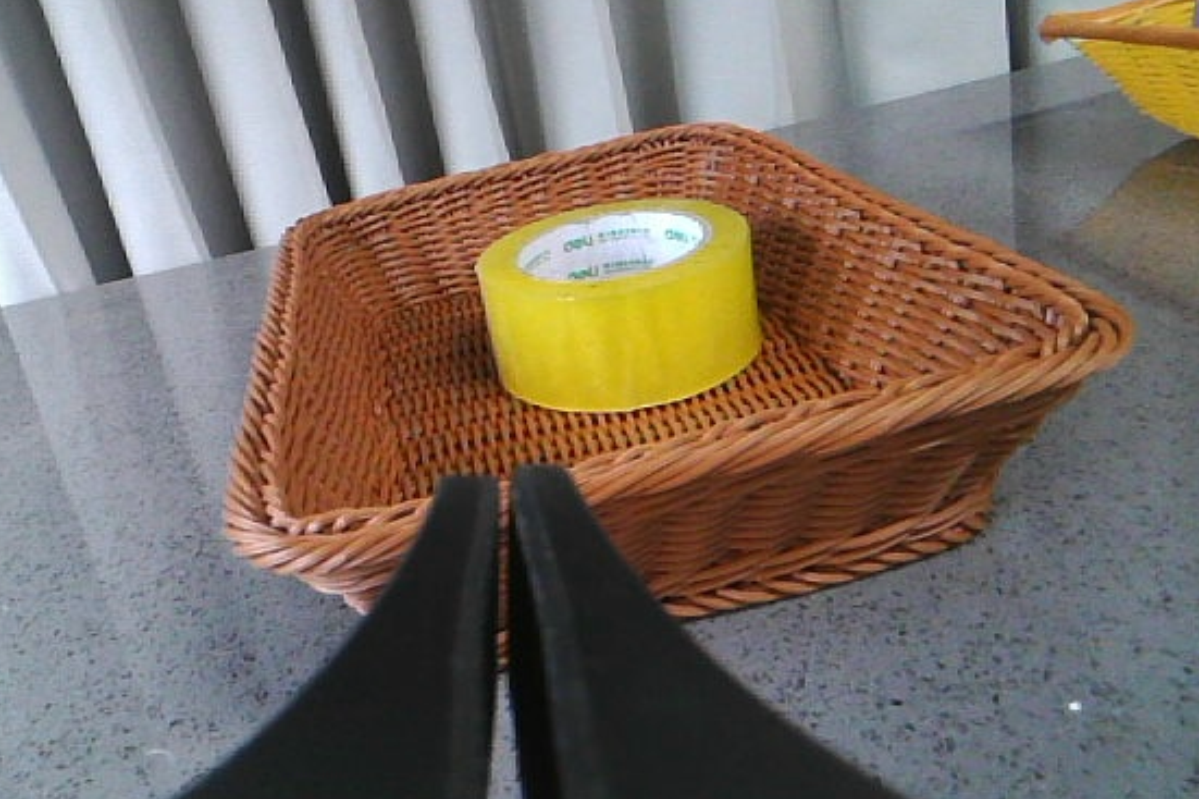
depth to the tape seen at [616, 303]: 37.5 centimetres
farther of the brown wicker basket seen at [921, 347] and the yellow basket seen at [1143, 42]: the yellow basket
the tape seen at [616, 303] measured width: 10.3 centimetres
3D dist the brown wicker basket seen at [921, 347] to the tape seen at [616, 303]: 10.1 centimetres
